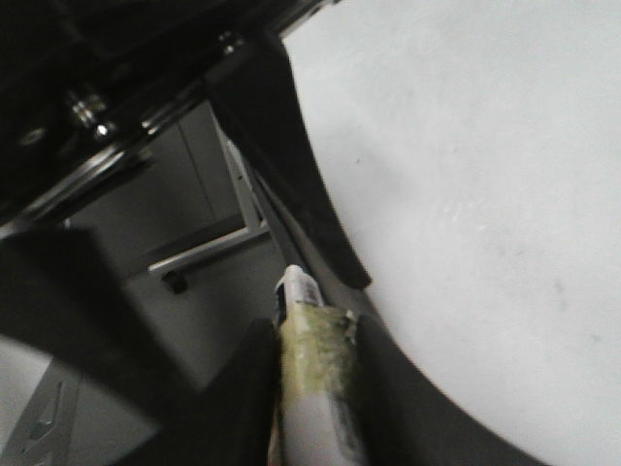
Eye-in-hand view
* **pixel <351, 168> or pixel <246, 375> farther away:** pixel <351, 168>
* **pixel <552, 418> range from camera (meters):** 0.176
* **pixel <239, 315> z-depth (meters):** 1.220
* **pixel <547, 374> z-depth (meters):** 0.180
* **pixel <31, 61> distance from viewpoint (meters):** 0.104
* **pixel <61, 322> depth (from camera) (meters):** 0.117
